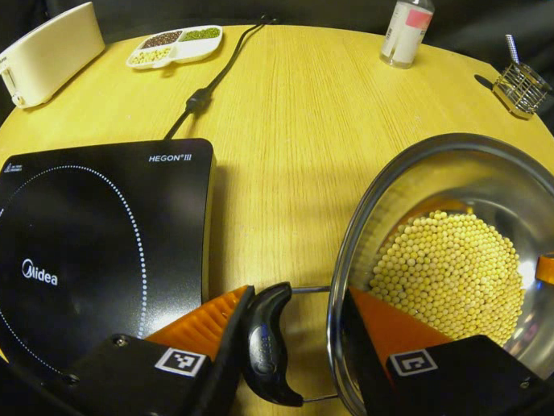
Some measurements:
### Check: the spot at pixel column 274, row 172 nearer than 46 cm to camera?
yes

